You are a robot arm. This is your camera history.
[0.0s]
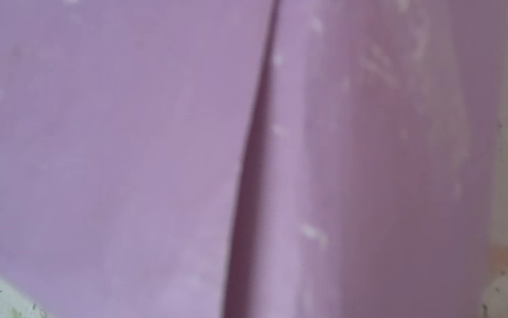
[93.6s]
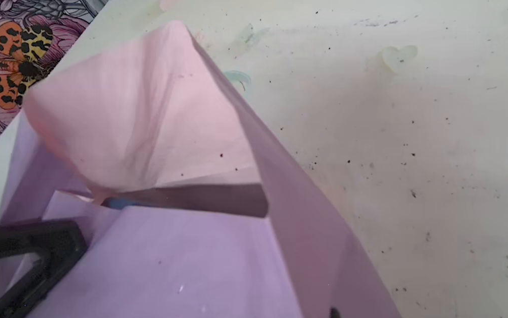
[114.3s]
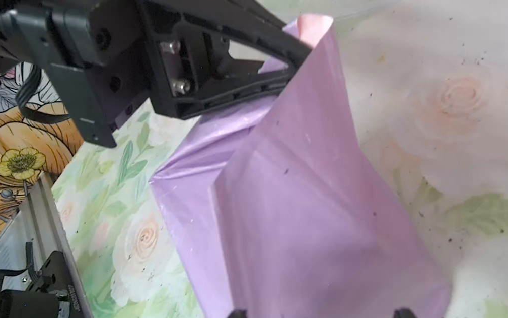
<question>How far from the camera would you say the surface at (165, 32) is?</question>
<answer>approx. 15.0 centimeters</answer>
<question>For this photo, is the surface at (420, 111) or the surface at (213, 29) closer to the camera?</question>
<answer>the surface at (213, 29)</answer>
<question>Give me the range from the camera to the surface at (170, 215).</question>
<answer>approx. 17.4 centimeters</answer>
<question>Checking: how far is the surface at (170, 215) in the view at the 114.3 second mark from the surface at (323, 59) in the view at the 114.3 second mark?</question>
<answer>approx. 10.0 centimeters</answer>
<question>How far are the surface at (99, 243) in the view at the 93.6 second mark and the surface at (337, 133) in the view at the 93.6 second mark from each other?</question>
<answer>approx. 19.3 centimeters</answer>
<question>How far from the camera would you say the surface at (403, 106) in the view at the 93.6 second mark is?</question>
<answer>approx. 26.7 centimeters</answer>
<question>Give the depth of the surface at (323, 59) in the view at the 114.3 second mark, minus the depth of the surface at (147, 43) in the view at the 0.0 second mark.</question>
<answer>8.2 centimeters</answer>
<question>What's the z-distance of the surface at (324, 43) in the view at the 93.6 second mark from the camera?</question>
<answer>approx. 35.4 centimeters</answer>
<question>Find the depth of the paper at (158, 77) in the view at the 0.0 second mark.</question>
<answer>approx. 5.0 centimeters</answer>
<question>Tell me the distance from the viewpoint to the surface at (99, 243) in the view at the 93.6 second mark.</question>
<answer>approx. 16.8 centimeters</answer>
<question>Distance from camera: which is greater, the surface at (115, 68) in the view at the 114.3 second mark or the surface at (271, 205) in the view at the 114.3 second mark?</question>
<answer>the surface at (115, 68) in the view at the 114.3 second mark</answer>
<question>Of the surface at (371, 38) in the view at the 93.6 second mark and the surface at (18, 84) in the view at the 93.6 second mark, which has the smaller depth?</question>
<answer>the surface at (371, 38) in the view at the 93.6 second mark</answer>
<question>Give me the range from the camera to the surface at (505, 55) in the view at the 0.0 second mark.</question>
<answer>approx. 8.2 centimeters</answer>
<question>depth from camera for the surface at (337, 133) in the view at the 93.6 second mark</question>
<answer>approx. 28.9 centimeters</answer>
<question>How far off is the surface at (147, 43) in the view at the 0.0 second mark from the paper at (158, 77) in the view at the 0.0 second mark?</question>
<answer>approx. 0.6 centimeters</answer>
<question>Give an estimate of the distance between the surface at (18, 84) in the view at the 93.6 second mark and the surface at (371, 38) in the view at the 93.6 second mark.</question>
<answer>approx. 62.2 centimeters</answer>
